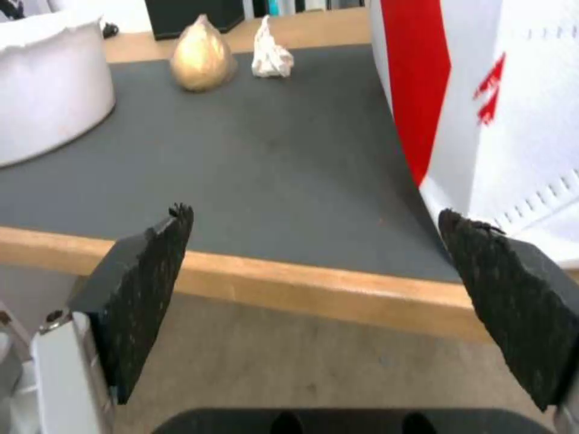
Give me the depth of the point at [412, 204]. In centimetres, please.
Roughly 22.0 cm.

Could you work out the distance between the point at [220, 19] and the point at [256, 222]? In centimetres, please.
My estimate is 58.7 cm.

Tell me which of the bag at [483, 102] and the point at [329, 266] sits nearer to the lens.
It's the bag at [483, 102].

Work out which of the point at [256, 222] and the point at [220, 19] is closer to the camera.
The point at [256, 222] sits closer.

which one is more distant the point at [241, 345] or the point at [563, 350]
The point at [241, 345] is further.

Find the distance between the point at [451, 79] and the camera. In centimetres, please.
The depth is 15.1 cm.

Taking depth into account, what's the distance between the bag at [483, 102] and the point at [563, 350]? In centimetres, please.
Roughly 9.9 cm in a straight line.

